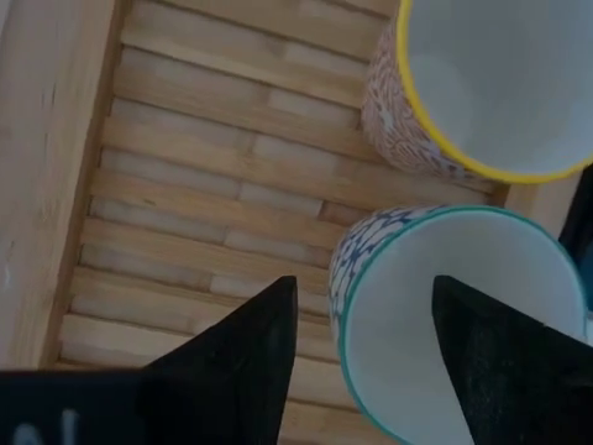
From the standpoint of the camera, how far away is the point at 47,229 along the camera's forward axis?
0.210 m

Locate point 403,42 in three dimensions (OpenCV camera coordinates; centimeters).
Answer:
(3.3, -5.5, 11.9)

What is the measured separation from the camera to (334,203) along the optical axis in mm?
232

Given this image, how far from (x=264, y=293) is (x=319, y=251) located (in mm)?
144

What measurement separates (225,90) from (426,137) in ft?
0.445

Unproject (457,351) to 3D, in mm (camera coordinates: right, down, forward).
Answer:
(36, 29, 86)

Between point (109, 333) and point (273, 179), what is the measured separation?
4.94 inches

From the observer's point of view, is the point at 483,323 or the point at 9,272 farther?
the point at 9,272

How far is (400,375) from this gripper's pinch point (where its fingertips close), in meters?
0.036

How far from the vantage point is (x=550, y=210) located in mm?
232

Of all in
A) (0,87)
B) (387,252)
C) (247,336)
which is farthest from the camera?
(0,87)

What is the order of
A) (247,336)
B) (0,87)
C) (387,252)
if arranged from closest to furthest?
(247,336)
(387,252)
(0,87)

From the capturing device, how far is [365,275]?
0.402 feet

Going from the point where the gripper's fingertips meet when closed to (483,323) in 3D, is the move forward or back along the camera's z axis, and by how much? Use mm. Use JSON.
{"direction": "back", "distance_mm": 34}

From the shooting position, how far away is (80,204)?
21.7 cm

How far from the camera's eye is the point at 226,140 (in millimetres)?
227

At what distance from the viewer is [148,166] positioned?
22.7 cm

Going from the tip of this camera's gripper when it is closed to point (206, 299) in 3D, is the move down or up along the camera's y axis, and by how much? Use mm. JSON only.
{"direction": "down", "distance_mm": 24}

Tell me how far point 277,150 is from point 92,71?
0.098m

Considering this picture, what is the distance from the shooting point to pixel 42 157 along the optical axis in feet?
0.739

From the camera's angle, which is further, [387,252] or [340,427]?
[340,427]

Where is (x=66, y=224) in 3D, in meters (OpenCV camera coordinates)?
(-0.114, 0.001, 0.210)

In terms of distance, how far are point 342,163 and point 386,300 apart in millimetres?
121

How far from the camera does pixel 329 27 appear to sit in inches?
8.81

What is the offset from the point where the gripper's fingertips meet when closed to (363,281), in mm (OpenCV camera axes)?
(1, -2, 15)

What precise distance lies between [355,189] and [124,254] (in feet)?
0.440
